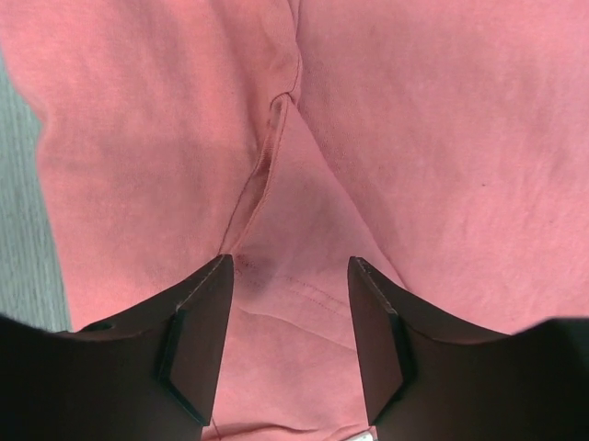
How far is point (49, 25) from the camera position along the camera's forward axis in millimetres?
111

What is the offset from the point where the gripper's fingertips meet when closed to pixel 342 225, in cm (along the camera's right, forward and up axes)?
(2.4, 1.6, 1.5)

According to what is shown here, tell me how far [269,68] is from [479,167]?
0.113m

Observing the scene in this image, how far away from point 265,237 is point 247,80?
64 mm

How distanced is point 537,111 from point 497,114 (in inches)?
0.91

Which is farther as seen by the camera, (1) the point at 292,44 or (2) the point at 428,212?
(2) the point at 428,212

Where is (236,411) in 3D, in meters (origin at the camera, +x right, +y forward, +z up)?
(-0.035, 0.210, -0.112)

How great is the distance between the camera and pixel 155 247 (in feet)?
0.518

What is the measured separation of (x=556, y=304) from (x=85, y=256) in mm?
282

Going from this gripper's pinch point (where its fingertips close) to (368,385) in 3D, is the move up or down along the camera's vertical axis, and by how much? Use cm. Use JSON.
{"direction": "down", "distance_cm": 3.1}

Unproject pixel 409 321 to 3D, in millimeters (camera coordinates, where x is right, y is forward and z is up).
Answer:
(25, 79, -22)

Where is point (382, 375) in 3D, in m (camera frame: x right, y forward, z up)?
(0.022, 0.090, -0.039)

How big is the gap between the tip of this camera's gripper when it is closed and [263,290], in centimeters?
2.8

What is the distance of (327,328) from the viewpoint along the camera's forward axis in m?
0.196

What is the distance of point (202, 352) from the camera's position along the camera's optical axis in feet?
0.323

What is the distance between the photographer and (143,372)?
6.1 centimetres

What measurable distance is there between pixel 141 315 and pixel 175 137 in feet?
0.264

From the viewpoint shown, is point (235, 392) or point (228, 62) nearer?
point (228, 62)

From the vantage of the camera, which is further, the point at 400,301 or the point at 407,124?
the point at 407,124

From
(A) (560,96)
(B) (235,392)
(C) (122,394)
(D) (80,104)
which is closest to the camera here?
(C) (122,394)

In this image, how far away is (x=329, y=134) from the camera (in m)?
0.152

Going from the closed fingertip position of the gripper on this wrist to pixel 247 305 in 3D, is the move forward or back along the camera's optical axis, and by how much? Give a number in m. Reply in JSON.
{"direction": "forward", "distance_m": 0.021}

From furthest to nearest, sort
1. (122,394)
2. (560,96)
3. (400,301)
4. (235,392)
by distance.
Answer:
(235,392) > (560,96) > (400,301) > (122,394)

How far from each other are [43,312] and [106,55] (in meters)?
0.120

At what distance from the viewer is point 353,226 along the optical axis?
16.8cm

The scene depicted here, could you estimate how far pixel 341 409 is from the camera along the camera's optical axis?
23.2 centimetres

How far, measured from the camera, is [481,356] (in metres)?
0.046
